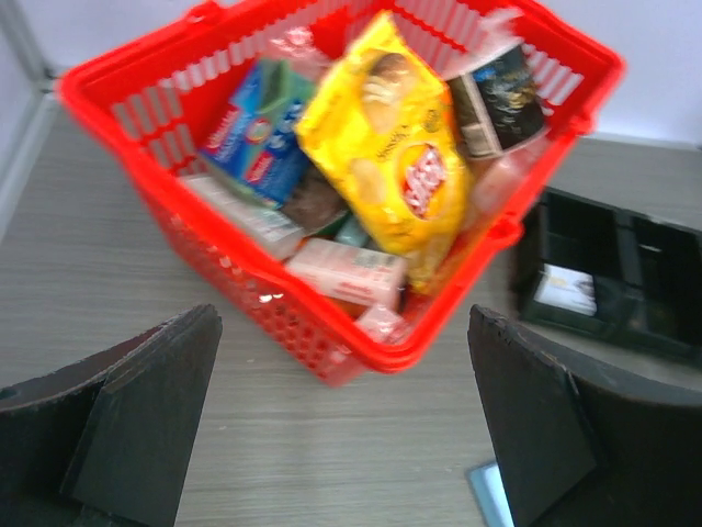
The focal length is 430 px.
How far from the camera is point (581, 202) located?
0.562 m

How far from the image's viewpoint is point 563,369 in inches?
3.49

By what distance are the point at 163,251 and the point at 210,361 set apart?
408 mm

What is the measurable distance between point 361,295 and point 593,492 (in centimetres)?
33.6

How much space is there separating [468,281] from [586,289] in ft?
1.210

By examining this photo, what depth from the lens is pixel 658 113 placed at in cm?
75.9

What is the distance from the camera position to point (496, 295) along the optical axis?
0.559m

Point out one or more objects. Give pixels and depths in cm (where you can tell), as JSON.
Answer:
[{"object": "yellow bag", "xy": [396, 165], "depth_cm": 43.8}, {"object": "red basket", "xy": [329, 350]}]

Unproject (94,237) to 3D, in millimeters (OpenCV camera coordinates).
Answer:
(-301, -33, 500)

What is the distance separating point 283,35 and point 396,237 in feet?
0.727

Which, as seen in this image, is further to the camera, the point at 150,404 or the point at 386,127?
the point at 386,127

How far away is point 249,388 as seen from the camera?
0.451 m

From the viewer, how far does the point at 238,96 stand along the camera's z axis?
0.399m

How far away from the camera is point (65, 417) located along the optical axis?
0.225 feet

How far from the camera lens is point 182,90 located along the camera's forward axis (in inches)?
14.95

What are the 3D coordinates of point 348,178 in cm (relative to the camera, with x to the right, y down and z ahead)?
(-0.4, -8.0, 39.2)

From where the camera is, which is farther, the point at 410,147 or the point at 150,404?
the point at 410,147

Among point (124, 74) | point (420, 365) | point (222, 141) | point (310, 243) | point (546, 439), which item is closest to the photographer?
point (546, 439)
